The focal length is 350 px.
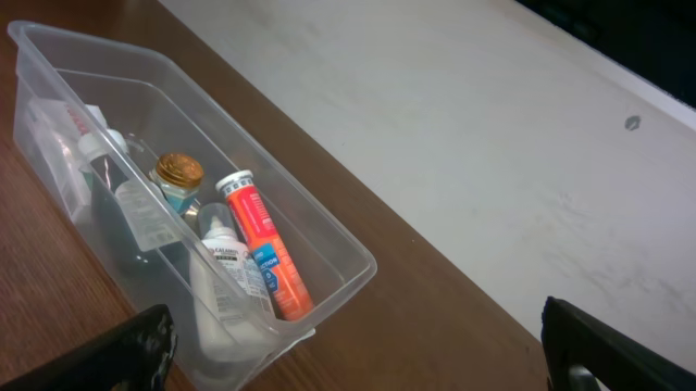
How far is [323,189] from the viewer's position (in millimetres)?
572

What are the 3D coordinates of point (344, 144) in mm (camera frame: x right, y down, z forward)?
(-1, -97, 697)

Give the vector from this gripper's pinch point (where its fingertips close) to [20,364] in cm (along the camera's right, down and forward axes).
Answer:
(-17.9, 5.9, 9.9)

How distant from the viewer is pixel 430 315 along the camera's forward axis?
45.7cm

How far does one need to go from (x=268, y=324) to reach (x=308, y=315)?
30mm

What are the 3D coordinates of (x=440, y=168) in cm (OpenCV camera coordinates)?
(16.8, -4.5, 61.9)

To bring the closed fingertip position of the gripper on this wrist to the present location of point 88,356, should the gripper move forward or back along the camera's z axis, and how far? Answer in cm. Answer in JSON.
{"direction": "back", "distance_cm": 3.0}

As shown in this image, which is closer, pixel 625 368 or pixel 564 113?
pixel 625 368

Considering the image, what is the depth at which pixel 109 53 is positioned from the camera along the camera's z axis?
32.5 cm

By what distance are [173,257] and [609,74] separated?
23.44 inches

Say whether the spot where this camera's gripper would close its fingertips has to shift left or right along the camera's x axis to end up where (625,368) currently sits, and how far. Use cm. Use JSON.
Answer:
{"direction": "right", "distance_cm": 5.0}

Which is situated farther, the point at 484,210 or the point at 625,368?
the point at 484,210

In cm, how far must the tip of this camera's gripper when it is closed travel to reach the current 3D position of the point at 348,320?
28.6

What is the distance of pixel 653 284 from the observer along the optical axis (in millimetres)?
509

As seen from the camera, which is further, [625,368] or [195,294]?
[195,294]

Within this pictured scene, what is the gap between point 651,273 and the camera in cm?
50.8

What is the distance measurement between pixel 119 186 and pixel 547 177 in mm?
563

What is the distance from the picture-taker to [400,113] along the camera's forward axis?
637mm

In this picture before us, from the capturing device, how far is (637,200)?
502mm

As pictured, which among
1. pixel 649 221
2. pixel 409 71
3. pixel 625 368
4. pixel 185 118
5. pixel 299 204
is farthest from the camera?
pixel 409 71

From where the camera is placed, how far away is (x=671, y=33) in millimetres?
480

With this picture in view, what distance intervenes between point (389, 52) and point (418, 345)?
48.5 cm

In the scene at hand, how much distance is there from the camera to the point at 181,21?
0.845 metres

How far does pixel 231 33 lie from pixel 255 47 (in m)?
0.076

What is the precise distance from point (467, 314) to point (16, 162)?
545mm

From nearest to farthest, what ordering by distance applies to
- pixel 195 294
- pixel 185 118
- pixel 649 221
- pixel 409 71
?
1. pixel 195 294
2. pixel 185 118
3. pixel 649 221
4. pixel 409 71

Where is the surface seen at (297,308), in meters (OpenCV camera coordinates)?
(-0.040, 0.097, 0.296)
